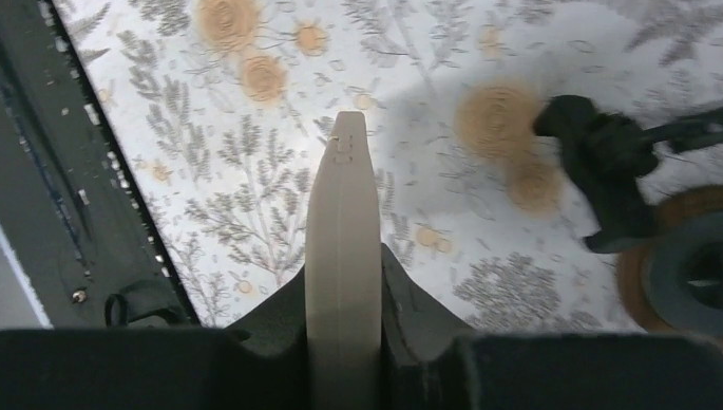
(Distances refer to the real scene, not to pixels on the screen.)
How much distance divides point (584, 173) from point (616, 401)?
20.2 cm

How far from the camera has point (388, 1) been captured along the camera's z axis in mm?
252

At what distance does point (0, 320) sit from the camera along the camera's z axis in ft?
1.190

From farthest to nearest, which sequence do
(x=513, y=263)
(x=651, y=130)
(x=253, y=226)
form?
(x=253, y=226) > (x=513, y=263) > (x=651, y=130)

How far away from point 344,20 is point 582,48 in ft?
0.424

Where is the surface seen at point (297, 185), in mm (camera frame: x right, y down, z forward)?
(-41, -12, 287)

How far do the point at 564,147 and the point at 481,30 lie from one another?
78 mm

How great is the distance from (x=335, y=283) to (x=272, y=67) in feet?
0.735

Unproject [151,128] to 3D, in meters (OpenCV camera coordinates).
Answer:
(-0.140, -0.051, 0.300)

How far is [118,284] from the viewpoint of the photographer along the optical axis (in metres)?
0.329

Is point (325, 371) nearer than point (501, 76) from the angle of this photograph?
Yes

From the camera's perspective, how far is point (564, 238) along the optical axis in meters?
0.261

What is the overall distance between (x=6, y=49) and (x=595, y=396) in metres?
0.399

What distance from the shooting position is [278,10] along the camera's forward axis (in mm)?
265

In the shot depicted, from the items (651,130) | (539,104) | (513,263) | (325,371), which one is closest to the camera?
(325,371)

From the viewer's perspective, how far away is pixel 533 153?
0.834 feet

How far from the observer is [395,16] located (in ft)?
0.829

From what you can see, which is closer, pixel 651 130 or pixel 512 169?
pixel 651 130

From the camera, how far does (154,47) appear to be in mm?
286

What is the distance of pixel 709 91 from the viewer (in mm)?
230

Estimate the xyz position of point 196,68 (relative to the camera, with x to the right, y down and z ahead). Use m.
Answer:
(-0.104, -0.086, 0.284)

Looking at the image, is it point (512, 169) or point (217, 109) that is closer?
point (512, 169)

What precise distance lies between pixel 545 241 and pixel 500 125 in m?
0.072
